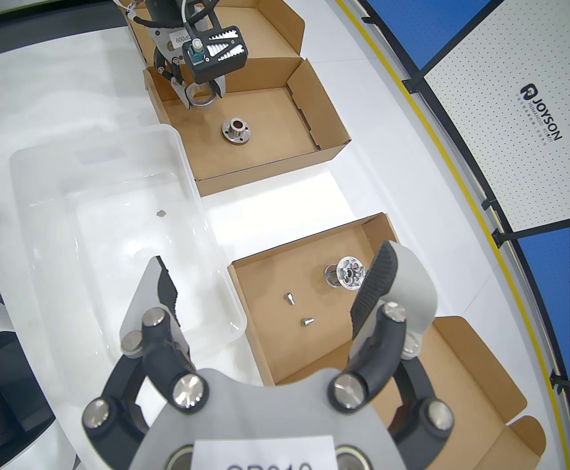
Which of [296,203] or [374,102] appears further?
[374,102]

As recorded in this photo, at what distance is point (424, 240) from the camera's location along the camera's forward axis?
4.514ft

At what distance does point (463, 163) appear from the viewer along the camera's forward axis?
5.556 ft

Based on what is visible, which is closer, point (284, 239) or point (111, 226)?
point (111, 226)

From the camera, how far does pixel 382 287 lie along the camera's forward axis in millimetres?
85

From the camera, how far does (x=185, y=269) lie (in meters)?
0.339

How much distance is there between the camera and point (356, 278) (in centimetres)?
36.9

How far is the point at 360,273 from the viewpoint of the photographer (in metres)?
0.372

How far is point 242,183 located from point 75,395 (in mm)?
382

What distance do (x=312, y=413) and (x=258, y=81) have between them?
55.1cm

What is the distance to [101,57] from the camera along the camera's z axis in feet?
1.228

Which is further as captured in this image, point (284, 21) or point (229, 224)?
point (284, 21)

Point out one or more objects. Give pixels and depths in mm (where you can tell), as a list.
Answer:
- white bench [276, 200]: 419 mm
- clear bin [107, 186]

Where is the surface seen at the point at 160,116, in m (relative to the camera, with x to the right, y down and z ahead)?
(-0.188, -0.191, 0.342)

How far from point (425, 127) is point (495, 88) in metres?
0.484

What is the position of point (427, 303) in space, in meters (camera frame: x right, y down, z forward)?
(0.057, 0.027, 0.078)

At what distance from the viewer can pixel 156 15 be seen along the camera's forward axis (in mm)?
238

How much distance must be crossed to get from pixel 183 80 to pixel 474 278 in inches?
79.65
